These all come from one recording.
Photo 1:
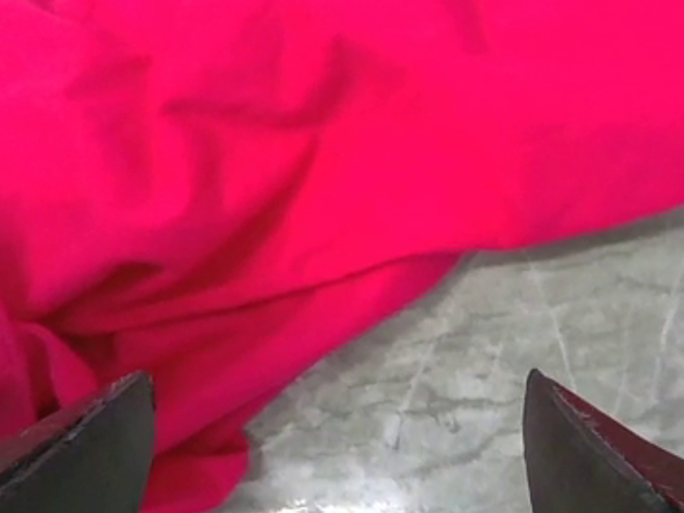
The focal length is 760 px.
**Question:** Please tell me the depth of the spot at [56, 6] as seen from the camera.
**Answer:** Approximately 26.7 cm.

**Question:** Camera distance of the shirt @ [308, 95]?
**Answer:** It's roughly 24.4 cm from the lens.

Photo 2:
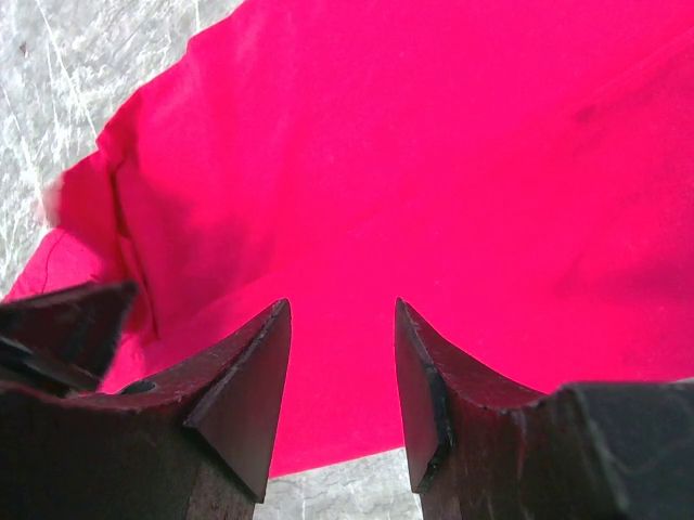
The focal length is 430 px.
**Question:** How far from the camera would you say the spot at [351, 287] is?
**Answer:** Close to 27.0 cm.

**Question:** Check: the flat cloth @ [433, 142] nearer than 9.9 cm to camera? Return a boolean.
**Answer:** false

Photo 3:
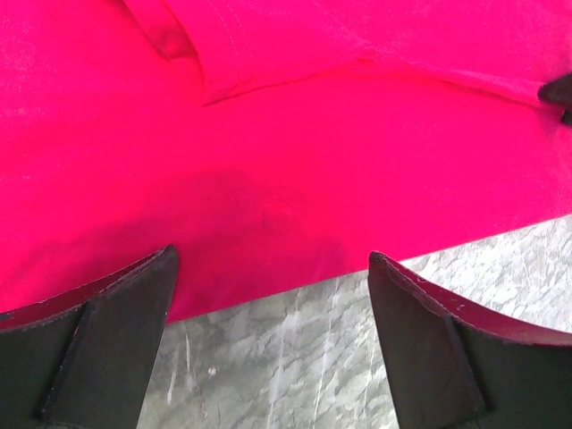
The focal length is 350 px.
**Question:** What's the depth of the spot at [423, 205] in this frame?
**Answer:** It's 22.2 cm away.

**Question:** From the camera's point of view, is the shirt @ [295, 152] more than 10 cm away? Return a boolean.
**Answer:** true

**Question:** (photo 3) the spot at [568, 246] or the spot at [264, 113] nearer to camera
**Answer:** The spot at [264, 113].

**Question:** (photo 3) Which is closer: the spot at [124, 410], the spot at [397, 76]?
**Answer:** Should be the spot at [124, 410].

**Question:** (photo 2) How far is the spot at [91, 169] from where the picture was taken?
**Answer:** Maybe 36.9 cm.

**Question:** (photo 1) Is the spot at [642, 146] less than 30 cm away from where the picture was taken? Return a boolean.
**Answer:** true

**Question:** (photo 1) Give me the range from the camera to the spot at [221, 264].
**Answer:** Close to 25.4 cm.

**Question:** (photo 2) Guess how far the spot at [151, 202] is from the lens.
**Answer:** I'd say 34.7 cm.

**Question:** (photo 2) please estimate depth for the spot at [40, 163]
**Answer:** The spot at [40, 163] sits about 42.8 cm away.

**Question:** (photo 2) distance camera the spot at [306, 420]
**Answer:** The depth is 29.0 cm.

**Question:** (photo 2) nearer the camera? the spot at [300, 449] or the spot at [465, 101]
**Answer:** The spot at [465, 101] is in front.

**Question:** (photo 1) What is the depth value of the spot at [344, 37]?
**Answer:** 23.8 cm.

